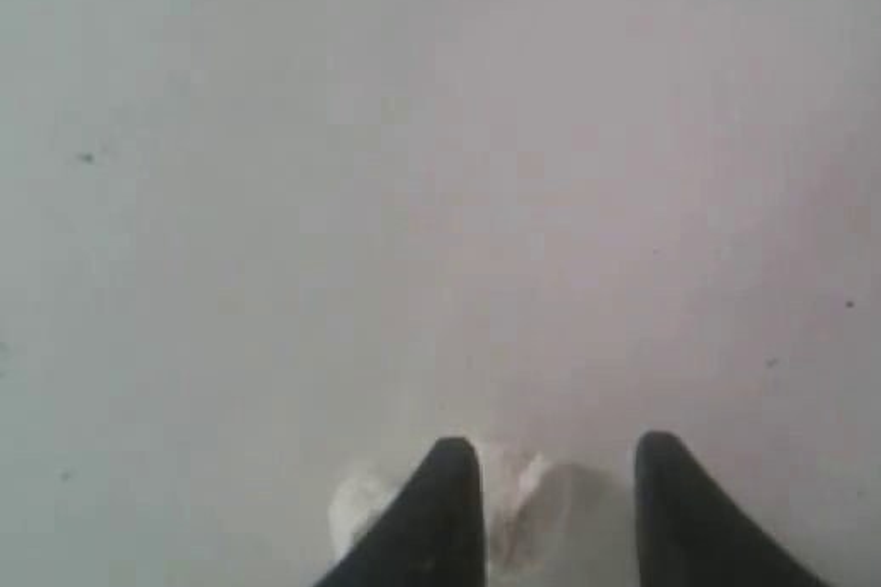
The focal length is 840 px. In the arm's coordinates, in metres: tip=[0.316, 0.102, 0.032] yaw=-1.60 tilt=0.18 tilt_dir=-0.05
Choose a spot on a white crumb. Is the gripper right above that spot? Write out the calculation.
White crumb: at (519, 506)
Spot straight below the gripper: (548, 458)
Gap right in the picture ≈ -0.005 m
Gap up in the picture ≈ -0.008 m
Picture right, in the arm's axes = (cos(yaw), sin(yaw)) = (cos(-1.60), sin(-1.60)) = (-0.029, -1.000)
Picture up, in the arm's axes = (-sin(yaw), cos(yaw)) = (1.000, -0.029)
Move = gap right × picture right + gap up × picture up = -0.005 × (-0.029, -1.000) + (-0.008) × (1.000, -0.029) = (-0.008, 0.005) m
New position = tip + move = (0.316, 0.102) + (-0.008, 0.005) = (0.308, 0.107) m
Distance to move = √((-0.008)² + 0.005²) = 0.009 m
Lined up (within 0.02 m)? 0.009 < 0.02, so yes
